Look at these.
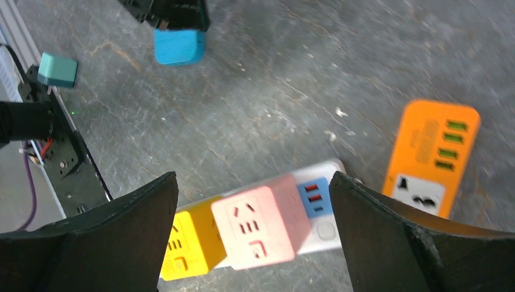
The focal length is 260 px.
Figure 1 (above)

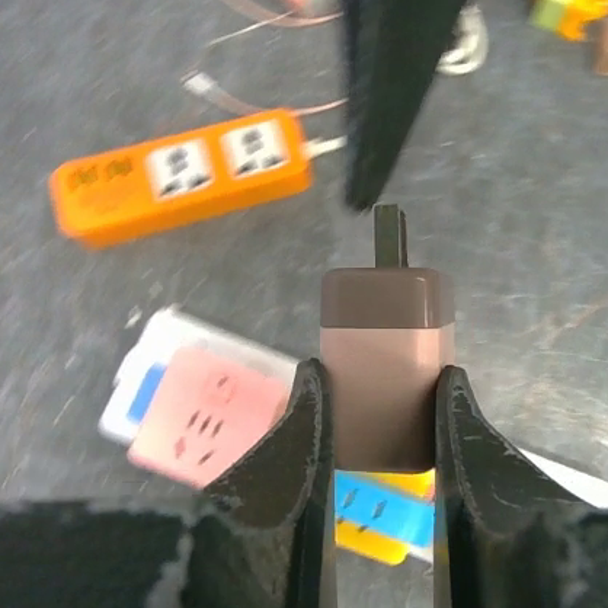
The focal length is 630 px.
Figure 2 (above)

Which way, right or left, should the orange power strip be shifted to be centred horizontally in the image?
right
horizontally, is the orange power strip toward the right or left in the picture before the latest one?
right
